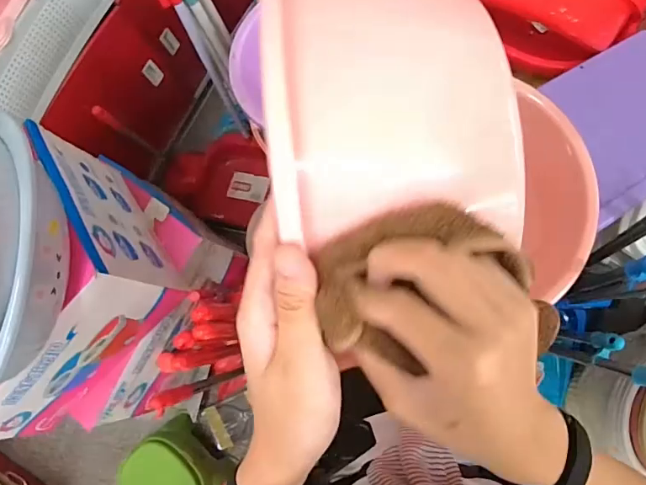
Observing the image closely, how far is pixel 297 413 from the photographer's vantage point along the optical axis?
22.9 cm

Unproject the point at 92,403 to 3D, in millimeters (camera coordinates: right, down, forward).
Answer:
(-464, 304, 912)

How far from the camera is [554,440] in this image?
24.3cm

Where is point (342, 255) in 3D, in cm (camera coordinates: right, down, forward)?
(0.9, 0.6, 24.8)

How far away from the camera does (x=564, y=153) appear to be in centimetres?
59.9

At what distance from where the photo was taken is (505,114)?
0.268m

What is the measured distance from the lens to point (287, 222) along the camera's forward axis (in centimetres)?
23.0

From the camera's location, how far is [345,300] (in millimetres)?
234

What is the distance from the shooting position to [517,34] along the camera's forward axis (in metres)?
0.840

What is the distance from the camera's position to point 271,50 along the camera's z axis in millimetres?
226

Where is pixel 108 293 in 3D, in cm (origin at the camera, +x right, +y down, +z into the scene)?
(-31.2, 6.8, 70.0)

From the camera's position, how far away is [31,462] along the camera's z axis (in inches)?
56.19
